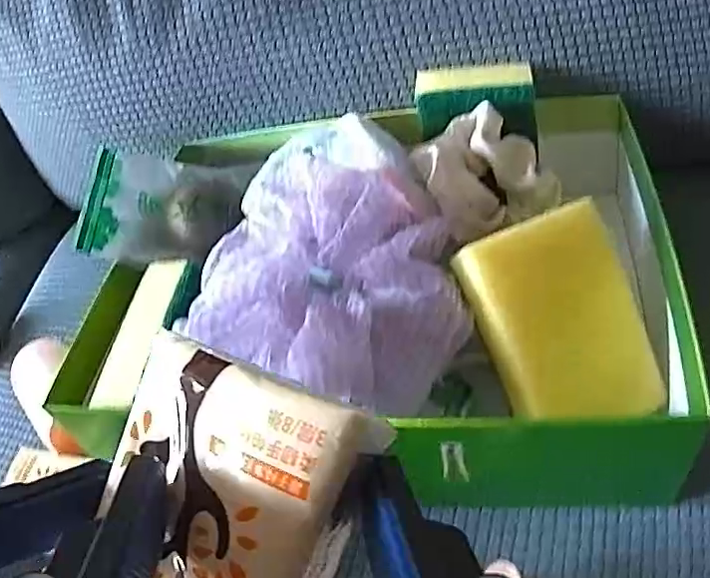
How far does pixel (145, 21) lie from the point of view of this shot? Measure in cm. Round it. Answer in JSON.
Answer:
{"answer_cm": 33}
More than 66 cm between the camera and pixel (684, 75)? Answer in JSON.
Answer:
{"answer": false}
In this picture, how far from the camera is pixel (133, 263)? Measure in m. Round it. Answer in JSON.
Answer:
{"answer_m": 0.31}
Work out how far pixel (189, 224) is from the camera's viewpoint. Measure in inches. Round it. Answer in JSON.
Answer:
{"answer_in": 13}
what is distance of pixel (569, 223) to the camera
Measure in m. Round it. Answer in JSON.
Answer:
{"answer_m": 0.24}
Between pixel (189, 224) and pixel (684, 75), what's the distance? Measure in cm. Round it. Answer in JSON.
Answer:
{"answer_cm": 29}
